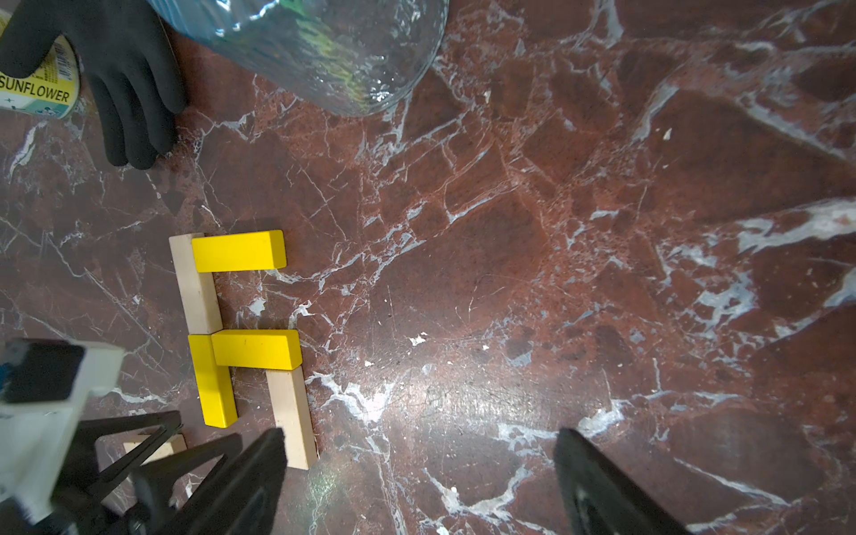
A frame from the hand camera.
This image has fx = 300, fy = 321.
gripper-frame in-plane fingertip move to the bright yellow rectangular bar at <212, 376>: 20.5 cm to the left and 13.2 cm down.
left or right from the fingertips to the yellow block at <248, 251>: Left.
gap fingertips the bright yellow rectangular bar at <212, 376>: 28.9 cm.
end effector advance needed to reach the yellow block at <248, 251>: 17.1 cm.
